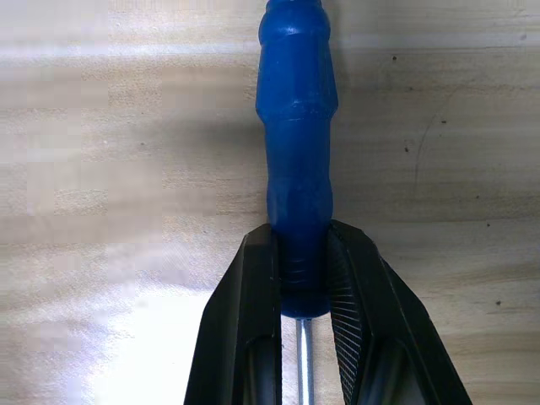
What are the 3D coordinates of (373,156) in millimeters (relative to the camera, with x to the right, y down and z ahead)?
(34, -15, 108)

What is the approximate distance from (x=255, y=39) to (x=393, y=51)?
1.78 inches

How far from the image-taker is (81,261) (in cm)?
10.9

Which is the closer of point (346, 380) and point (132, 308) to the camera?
point (346, 380)

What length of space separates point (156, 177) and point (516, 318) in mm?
133

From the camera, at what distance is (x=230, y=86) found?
10.6cm

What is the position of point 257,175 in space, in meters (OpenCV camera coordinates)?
(-0.003, -0.009, 0.107)

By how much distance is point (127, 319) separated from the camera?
109 mm

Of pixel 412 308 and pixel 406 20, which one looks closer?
pixel 412 308

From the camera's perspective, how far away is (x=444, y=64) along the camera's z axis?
10.8 centimetres

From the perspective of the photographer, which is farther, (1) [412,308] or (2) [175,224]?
(2) [175,224]

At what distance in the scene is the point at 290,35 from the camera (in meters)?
0.087

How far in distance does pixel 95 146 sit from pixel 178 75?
35 millimetres

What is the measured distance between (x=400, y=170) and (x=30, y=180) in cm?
12.1

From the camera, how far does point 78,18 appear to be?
105 mm

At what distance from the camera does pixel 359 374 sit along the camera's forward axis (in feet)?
0.208

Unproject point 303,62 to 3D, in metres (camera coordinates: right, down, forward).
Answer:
(0.009, -0.037, 0.086)

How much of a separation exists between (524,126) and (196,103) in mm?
111

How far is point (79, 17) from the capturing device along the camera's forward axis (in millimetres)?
105

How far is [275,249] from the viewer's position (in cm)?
8.0
